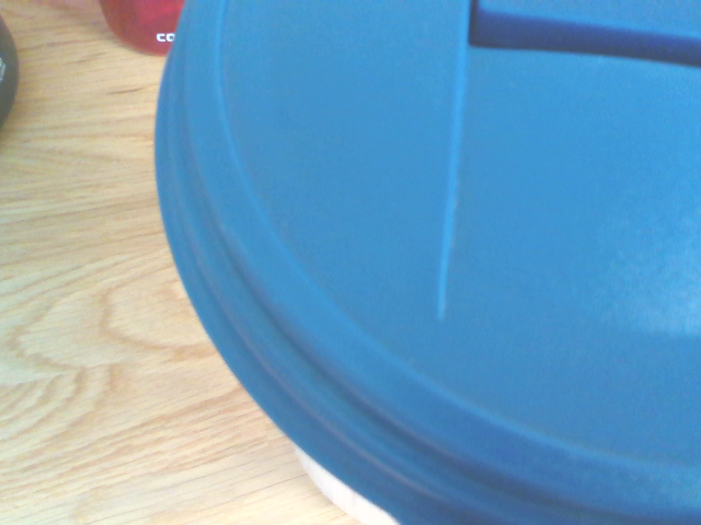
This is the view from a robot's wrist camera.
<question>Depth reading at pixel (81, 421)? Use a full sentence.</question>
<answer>Relative to the camera, pixel (81, 421) sits at a depth of 11.2 inches.</answer>
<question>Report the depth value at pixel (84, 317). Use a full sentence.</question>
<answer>The z-distance from the camera to pixel (84, 317) is 11.9 inches.</answer>
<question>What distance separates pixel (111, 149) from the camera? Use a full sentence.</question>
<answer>From where the picture was taken, pixel (111, 149) is about 13.4 inches away.</answer>
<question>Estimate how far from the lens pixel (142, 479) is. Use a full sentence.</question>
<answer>Pixel (142, 479) has a depth from the camera of 10.8 inches.</answer>
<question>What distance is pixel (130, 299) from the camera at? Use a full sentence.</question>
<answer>The depth of pixel (130, 299) is 12.1 inches.</answer>
